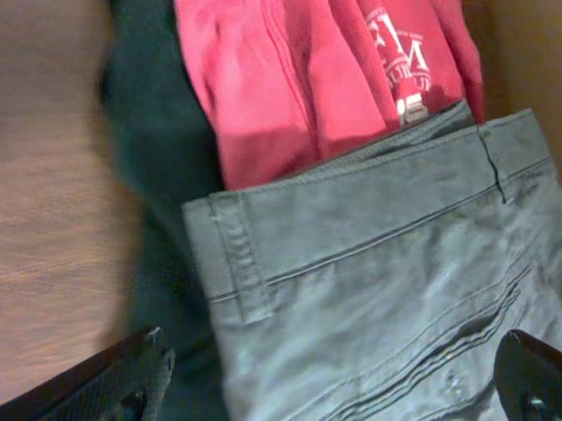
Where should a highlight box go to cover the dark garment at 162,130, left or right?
left
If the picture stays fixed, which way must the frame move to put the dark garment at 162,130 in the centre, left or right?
left
